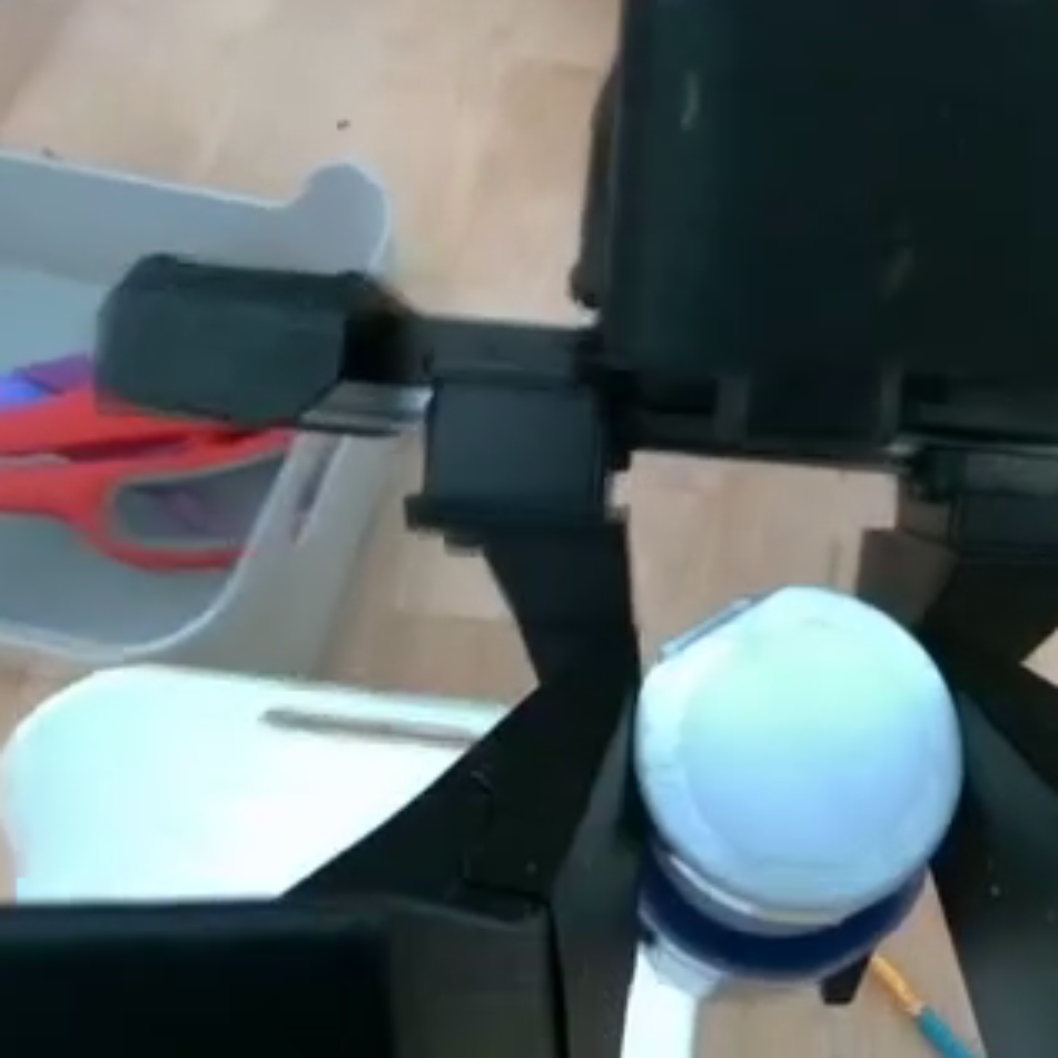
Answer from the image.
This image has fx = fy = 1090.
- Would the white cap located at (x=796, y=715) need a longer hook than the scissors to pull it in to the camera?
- no
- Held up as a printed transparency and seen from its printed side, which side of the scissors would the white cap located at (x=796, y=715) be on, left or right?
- right
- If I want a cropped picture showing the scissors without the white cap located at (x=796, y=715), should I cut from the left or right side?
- right
